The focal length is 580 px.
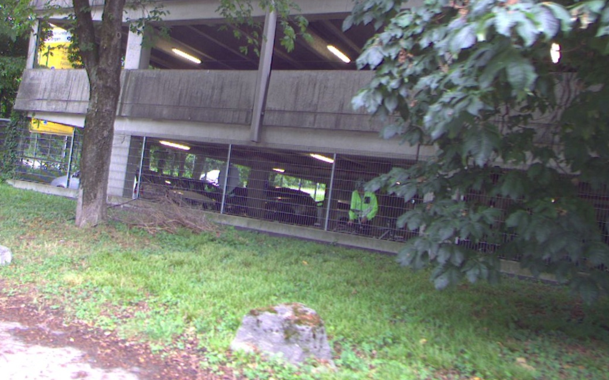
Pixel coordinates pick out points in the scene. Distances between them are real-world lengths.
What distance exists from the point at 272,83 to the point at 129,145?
13.9 ft

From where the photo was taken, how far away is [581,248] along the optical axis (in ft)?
15.4

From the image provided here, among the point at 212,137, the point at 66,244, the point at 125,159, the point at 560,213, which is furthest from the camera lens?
the point at 125,159

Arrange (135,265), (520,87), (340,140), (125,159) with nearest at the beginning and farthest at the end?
(520,87), (135,265), (340,140), (125,159)

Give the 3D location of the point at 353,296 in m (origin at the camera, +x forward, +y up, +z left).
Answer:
(6.57, -1.14, -0.52)

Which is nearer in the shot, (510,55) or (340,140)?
(510,55)

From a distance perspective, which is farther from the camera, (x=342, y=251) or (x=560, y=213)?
(x=342, y=251)

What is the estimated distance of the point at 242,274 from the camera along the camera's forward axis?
6813 mm

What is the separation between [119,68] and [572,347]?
6.89 metres

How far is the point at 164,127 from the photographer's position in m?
13.9

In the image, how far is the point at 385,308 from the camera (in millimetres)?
6194

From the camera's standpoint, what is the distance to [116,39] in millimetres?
8553

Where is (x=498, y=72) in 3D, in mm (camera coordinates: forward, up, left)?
(3646, 674, -1133)

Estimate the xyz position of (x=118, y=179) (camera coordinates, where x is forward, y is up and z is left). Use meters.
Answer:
(14.28, 0.27, 4.76)

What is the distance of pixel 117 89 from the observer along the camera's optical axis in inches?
342

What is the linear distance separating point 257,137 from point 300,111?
1.10 meters

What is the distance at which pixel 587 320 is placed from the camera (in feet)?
22.3

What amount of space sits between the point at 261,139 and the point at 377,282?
6.00m

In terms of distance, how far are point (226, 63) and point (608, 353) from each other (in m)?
15.9

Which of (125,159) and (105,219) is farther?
(125,159)

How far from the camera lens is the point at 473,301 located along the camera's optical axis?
6986 mm

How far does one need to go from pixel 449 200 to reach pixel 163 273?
316cm

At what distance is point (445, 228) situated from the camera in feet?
16.8
